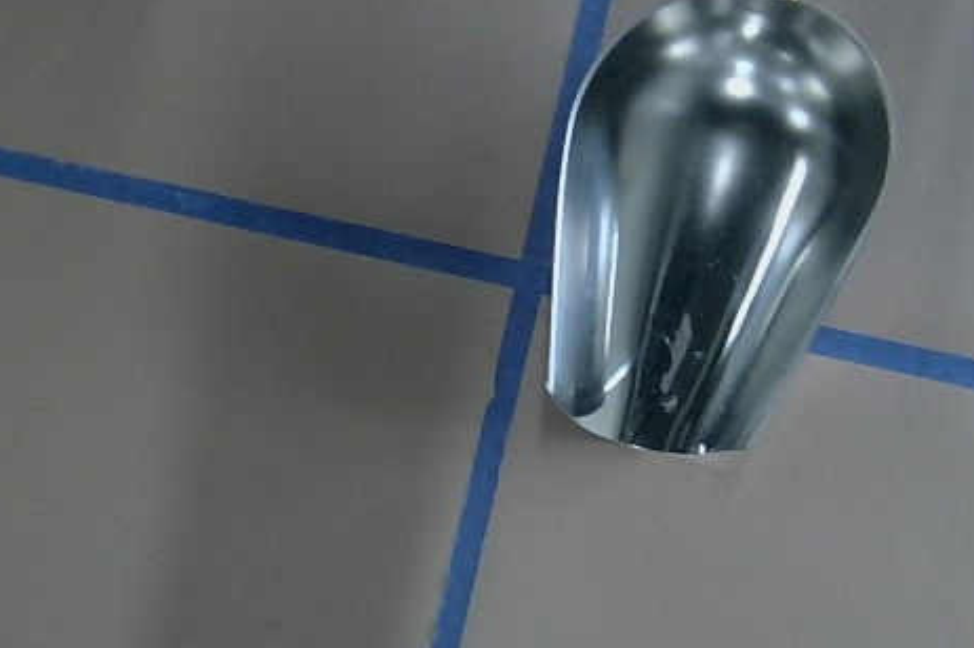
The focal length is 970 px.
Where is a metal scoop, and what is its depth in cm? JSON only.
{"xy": [726, 236], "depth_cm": 30.0}
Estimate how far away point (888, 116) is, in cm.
28.6
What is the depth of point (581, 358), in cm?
31.5
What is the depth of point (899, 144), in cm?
33.0
